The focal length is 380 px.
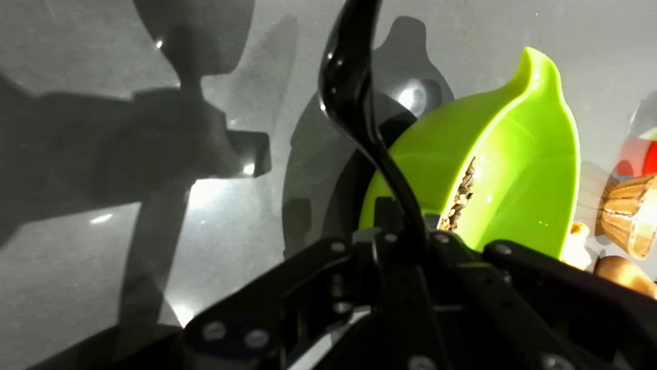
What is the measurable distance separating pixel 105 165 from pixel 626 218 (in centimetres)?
75.2

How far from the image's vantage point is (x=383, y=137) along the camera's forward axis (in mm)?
267

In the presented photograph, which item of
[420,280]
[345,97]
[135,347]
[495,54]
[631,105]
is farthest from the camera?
[631,105]

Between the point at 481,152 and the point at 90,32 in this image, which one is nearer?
the point at 90,32

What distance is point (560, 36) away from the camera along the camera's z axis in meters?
0.407

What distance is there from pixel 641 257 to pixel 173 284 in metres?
0.845

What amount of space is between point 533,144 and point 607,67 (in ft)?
1.209

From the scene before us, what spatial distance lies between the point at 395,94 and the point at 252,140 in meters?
0.115

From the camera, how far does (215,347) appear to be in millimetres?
80

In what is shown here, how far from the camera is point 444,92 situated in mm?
298

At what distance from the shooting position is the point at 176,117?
0.174m

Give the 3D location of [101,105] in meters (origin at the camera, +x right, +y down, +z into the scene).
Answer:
(-0.093, -0.033, 0.154)

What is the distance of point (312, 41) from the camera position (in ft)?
0.692

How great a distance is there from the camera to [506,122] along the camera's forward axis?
10.59 inches

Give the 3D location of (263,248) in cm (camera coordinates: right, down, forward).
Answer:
(-3.9, 3.7, 22.2)

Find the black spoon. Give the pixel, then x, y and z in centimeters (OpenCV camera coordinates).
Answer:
(349, 87), at (0.7, -3.2, 12.2)

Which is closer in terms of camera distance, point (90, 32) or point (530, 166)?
point (90, 32)

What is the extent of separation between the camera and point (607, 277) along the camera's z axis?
0.702 m
